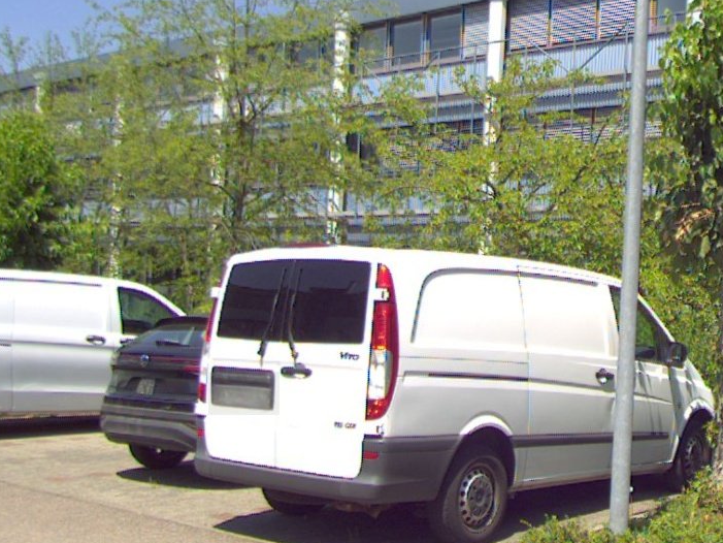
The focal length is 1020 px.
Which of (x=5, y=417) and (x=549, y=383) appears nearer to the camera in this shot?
(x=549, y=383)

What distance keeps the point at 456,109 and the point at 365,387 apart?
22792 millimetres

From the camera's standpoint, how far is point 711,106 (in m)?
7.02

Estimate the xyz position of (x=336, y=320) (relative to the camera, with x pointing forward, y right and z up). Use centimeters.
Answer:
(616, -13, -28)

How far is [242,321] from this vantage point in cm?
684

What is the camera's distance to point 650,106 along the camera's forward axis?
6.71 m

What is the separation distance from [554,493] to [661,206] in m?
2.46

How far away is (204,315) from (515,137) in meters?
10.2

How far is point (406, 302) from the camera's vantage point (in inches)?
246

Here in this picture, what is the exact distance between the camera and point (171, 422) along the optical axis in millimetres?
8860

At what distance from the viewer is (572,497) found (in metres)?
8.06

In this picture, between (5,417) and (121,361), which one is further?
(5,417)

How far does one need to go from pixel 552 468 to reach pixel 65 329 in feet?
23.7

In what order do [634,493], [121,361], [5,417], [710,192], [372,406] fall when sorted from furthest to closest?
[5,417]
[121,361]
[634,493]
[710,192]
[372,406]

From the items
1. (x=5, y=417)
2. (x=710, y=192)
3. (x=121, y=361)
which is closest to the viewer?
(x=710, y=192)

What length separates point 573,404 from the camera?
7396mm

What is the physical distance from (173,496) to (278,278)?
7.57 feet

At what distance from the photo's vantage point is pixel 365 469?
6029 millimetres

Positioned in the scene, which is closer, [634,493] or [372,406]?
[372,406]

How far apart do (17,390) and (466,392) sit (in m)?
7.44

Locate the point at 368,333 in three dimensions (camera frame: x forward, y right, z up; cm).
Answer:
(614, 6, -36)

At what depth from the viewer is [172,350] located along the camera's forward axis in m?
8.95

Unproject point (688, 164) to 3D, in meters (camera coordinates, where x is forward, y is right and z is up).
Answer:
(7.10, 2.35, 0.75)
